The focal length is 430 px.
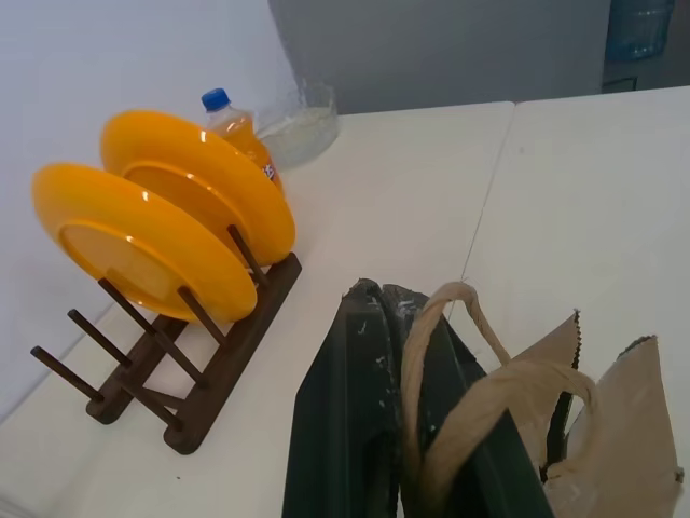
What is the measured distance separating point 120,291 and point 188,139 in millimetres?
171

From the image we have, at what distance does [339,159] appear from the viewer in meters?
0.617

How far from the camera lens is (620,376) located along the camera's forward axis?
0.137 m

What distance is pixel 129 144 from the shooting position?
339 mm

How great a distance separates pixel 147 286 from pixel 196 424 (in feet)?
0.409

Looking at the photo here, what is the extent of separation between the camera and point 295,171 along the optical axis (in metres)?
0.634

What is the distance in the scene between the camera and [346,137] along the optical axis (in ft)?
2.181

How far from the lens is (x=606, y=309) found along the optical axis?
0.313 metres

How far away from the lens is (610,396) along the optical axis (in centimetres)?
13.5

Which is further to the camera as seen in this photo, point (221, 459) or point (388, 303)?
point (221, 459)

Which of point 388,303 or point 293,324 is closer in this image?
point 388,303

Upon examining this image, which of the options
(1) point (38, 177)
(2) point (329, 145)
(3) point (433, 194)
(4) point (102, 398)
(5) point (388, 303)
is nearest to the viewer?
(5) point (388, 303)

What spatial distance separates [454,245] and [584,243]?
112 mm

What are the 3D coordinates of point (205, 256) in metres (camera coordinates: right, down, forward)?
(-0.098, -0.004, 0.304)

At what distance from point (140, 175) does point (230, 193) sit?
0.085 metres

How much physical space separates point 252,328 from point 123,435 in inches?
5.42

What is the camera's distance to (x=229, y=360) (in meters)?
0.364

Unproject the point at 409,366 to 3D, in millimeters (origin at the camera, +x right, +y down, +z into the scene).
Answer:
(10, 16, 65)

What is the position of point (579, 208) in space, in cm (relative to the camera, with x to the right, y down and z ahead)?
(22.1, -5.0, 39.9)

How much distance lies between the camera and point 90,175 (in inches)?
10.92

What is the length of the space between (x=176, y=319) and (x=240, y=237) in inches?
4.48

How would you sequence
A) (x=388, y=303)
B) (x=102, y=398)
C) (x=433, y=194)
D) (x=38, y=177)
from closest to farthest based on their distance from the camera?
(x=388, y=303), (x=38, y=177), (x=102, y=398), (x=433, y=194)

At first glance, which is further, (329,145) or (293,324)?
(329,145)
